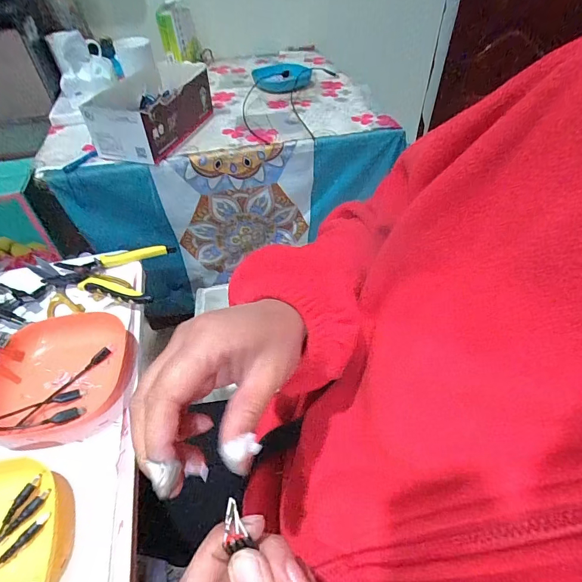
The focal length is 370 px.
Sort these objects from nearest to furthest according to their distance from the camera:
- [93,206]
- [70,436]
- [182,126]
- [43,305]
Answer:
[70,436] < [43,305] < [93,206] < [182,126]

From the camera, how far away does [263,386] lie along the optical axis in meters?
0.213

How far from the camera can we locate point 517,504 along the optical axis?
171mm

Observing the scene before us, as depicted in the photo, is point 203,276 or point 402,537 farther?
point 203,276

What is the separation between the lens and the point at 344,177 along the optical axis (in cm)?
81.8

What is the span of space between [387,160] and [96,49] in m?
0.718

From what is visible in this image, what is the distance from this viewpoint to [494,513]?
0.175 metres

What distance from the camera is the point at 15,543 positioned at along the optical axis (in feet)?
0.972

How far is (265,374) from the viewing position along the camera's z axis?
21.8 cm

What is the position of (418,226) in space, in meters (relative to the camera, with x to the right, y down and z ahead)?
(0.092, -0.047, 0.268)

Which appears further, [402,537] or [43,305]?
[43,305]

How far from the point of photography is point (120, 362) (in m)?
0.412

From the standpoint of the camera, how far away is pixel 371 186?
2.803 ft

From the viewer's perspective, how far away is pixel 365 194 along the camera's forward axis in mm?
868

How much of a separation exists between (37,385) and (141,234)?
45.7cm

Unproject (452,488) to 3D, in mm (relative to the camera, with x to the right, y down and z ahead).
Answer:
(85, 103, 194)

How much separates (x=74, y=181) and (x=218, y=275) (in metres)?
0.394

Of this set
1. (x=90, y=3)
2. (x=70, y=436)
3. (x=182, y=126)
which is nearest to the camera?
(x=70, y=436)

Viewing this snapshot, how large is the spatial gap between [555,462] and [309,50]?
1198 mm

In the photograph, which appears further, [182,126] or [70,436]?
[182,126]

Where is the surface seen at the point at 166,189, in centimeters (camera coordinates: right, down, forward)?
(-24.3, -19.9, 72.6)

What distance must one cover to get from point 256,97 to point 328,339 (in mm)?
763

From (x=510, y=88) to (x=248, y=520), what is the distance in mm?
286
